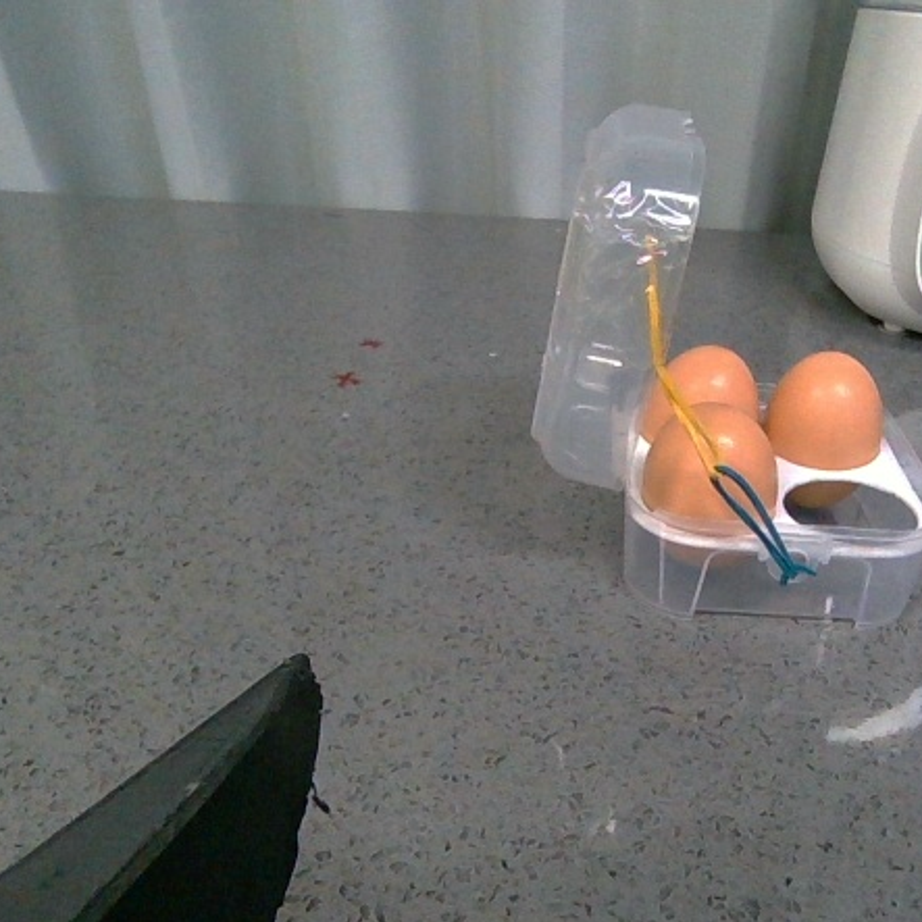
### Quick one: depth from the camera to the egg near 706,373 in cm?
approx. 28.4 centimetres

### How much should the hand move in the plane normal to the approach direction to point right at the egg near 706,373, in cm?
3.3 centimetres to the right; 3.2 centimetres down

